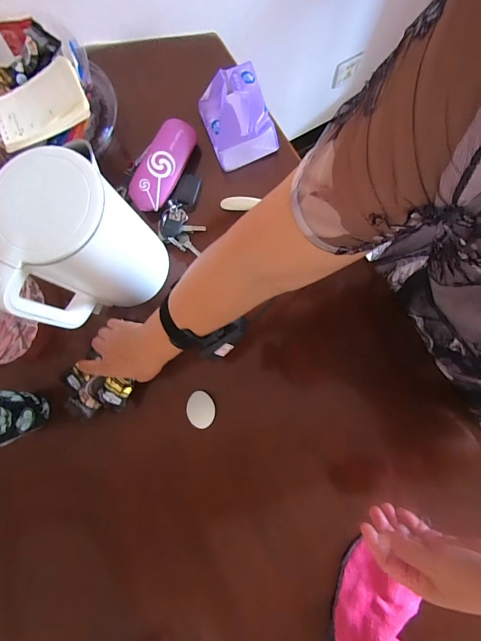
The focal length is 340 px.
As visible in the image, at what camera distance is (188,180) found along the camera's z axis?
1.848ft

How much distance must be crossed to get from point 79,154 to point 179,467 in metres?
0.459

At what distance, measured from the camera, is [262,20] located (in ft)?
2.823

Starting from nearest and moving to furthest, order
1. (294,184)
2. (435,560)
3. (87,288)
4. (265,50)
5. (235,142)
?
(294,184) < (435,560) < (87,288) < (235,142) < (265,50)

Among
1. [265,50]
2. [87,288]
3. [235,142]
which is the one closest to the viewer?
[87,288]

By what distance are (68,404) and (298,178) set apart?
1.527 ft

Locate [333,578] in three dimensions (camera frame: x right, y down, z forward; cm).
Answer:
(12.8, 36.1, 48.1)

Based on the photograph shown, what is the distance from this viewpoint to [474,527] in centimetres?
45.3

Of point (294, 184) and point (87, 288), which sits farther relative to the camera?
point (87, 288)

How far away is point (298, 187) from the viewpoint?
22.9cm

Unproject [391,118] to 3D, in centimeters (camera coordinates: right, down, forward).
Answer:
(7.2, -9.7, 16.2)

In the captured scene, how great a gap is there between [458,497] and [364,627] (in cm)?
21.1

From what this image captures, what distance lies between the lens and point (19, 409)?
1.550ft

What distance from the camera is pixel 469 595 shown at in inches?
12.00

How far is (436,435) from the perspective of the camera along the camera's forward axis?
0.693 meters

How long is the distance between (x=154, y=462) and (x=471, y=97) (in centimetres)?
57.0

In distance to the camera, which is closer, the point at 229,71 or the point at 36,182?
the point at 36,182

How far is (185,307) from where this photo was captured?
349 millimetres

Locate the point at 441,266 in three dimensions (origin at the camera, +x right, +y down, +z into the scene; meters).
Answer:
(0.132, -0.036, 0.225)

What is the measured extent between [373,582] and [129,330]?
47.7 centimetres

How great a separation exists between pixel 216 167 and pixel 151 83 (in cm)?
23.1

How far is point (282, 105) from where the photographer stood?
1.106m

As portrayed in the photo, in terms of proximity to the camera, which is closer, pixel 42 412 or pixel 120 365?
pixel 120 365
